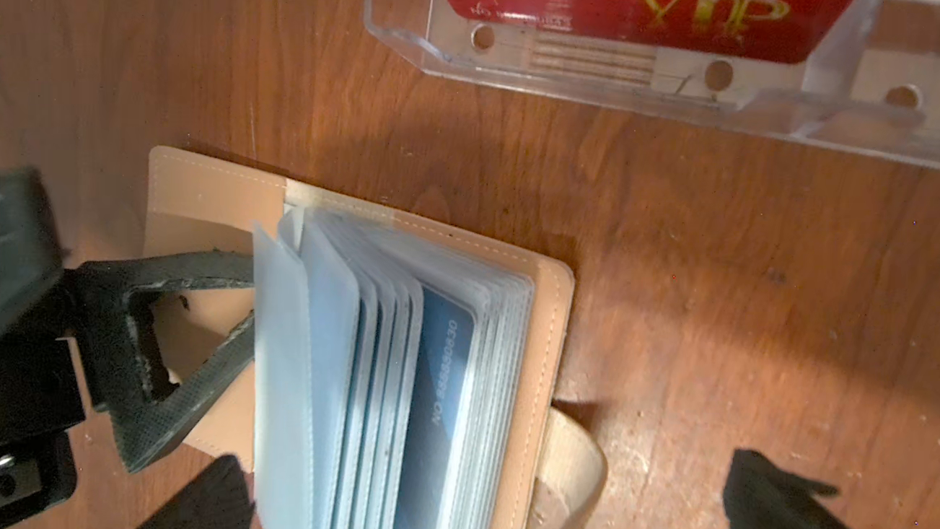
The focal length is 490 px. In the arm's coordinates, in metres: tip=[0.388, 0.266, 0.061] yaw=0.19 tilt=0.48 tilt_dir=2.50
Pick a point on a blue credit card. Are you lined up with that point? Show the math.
Blue credit card: pixel (444, 335)
Going straight down, the gripper lands at: (544, 385)
Error right in the image ≈ -0.021 m
Error up in the image ≈ 0.018 m
Image right, in the arm's axes = (cos(yaw), sin(yaw)) = (cos(0.19), sin(0.19)) = (0.982, 0.189)
Image up, in the arm's axes = (-sin(yaw), cos(yaw)) = (-0.189, 0.982)
Move = error right · image right + error up · image up = -0.021 · (0.982, 0.189) + 0.018 · (-0.189, 0.982) = (-0.024, 0.014) m
Goal = tip + move = (0.388, 0.266) + (-0.024, 0.014) = (0.364, 0.280) m
Distance to move = √((-0.024)² + 0.014²) = 0.028 m
Lined up (within 0.02 m)? 0.028 ≥ 0.02, so no
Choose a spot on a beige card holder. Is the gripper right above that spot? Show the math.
Beige card holder: pixel (208, 197)
Going straight down, the gripper lands at: (544, 385)
Error right in the image ≈ -0.128 m
Error up in the image ≈ 0.044 m
Image right, in the arm's axes = (cos(yaw), sin(yaw)) = (cos(0.19), sin(0.19)) = (0.982, 0.189)
Image up, in the arm's axes = (-sin(yaw), cos(yaw)) = (-0.189, 0.982)
Move = error right · image right + error up · image up = -0.128 · (0.982, 0.189) + 0.044 · (-0.189, 0.982) = (-0.134, 0.019) m
Goal = tip + move = (0.388, 0.266) + (-0.134, 0.019) = (0.254, 0.285) m
Distance to move = √((-0.134)² + 0.019²) = 0.135 m
Lined up (within 0.02 m)? 0.135 ≥ 0.02, so no
